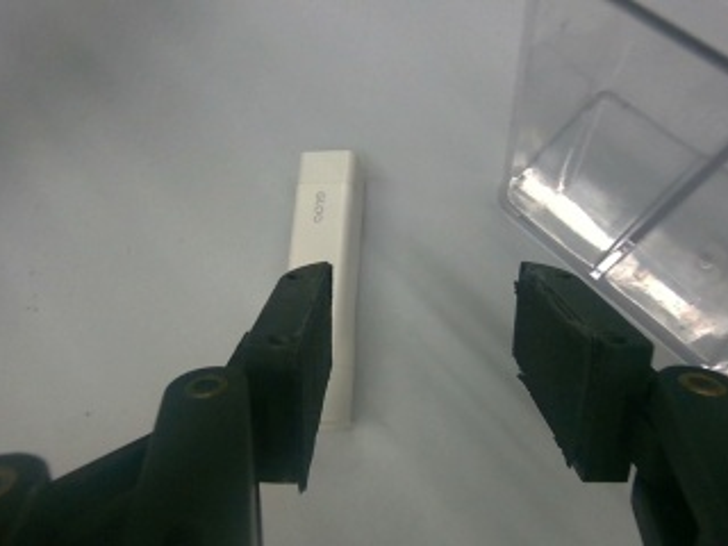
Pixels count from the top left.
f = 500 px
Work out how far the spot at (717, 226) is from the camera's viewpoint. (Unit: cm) 15.0 centimeters
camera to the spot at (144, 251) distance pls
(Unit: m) 0.190 meters
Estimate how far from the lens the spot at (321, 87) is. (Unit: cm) 19.1 centimeters
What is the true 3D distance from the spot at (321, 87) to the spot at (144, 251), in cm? 9.2 centimeters
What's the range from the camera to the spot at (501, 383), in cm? 15.2 centimeters
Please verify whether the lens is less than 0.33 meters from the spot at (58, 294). Yes
